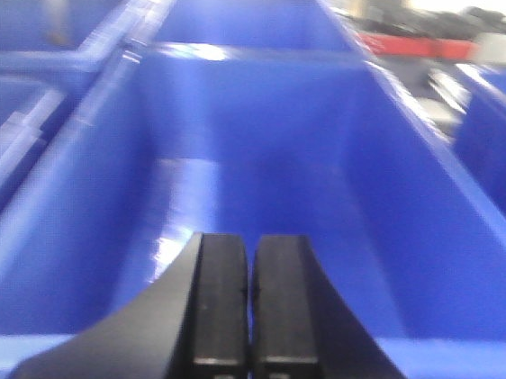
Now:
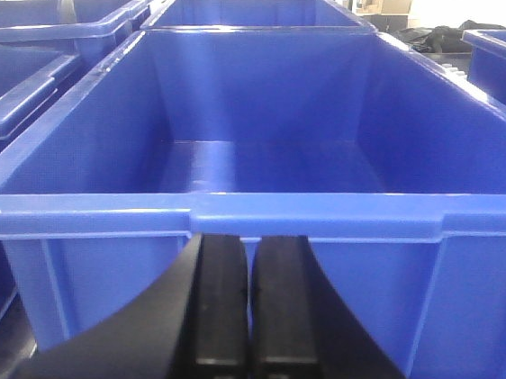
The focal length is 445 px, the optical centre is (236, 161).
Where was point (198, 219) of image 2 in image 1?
hidden
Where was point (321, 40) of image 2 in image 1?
[314, 70]
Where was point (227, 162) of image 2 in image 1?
[211, 189]
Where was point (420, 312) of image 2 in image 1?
out of view
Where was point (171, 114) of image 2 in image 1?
[157, 134]
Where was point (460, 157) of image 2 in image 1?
[440, 240]
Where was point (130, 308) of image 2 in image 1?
on the gripper
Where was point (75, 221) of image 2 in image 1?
hidden
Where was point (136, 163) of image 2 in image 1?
[118, 199]
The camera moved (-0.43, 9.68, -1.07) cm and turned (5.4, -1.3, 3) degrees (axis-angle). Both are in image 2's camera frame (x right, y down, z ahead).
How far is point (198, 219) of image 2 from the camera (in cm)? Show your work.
In image 1: hidden, so can't triangulate
Depth by eye ≈ 21.7 cm
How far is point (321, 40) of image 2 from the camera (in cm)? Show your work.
In image 1: (314, 70)
Lens distortion: small
Corrected for the turn = (314, 70) rotated by (-5.4, 1.3, -3) degrees = (319, 109)
Shift in y = 109 − 40 = 69 px
Pixels from centre = 109 − 161 = -52 px
Depth = (focal length × move down − pixels from centre × move ahead) / shift = (445 × 9.68 − (-52) × (-1.07)) / 69 = (4307.6 − 55.64) / 69 = 4251.96 / 69 = 61.6 cm
